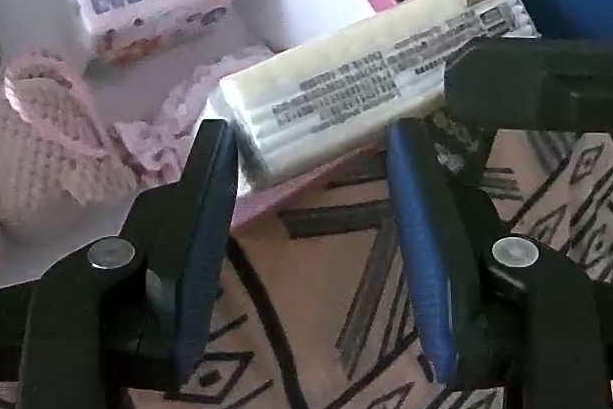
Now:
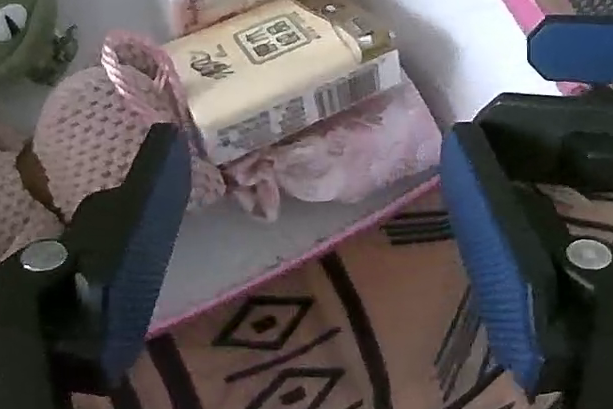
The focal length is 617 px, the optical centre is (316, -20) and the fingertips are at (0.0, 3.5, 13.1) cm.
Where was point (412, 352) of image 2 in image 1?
[314, 336]
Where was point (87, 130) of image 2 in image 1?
[15, 134]
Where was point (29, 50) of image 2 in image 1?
out of view
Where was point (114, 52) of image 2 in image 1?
[34, 67]
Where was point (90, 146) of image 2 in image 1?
[18, 148]
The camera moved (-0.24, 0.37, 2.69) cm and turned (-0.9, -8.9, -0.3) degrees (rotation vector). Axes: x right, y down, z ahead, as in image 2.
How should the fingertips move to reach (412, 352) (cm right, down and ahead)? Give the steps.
Match in image 1: (314, 336)
Lens distortion: too large to triangulate
Estimated depth ≈ 21.6 cm
Right of the camera ≈ 3.9 cm
Down from the camera ≈ 15.2 cm
Offset = (right, down, depth) − fingertips = (3.9, 15.2, 21.6) − (0.0, 3.5, 13.1) = (3.9, 11.7, 8.5) cm
If I closed now, would that point be between the fingertips? no
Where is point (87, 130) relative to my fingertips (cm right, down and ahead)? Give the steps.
Match in image 1: (15, 134)
Lens distortion: too large to triangulate
Estimated depth ≈ 17.5 cm
Right of the camera ≈ -7.0 cm
Down from the camera ≈ 4.6 cm
Offset = (right, down, depth) − fingertips = (-7.0, 4.6, 17.5) − (0.0, 3.5, 13.1) = (-7.0, 1.1, 4.4) cm
If I closed now, would that point be between the fingertips? no
